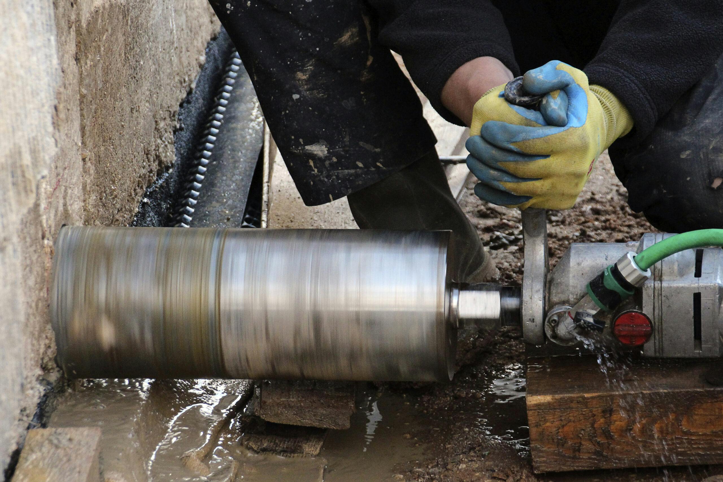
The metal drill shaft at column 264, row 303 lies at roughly 106.6 centimetres from the camera.
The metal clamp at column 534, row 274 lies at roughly 107.8 centimetres from the camera.
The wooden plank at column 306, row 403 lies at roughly 115.7 centimetres from the camera.
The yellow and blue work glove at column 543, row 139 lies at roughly 99.6 centimetres from the camera.
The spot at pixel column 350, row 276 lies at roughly 106.6 centimetres from the camera.
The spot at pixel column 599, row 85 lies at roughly 107.8 centimetres from the camera.
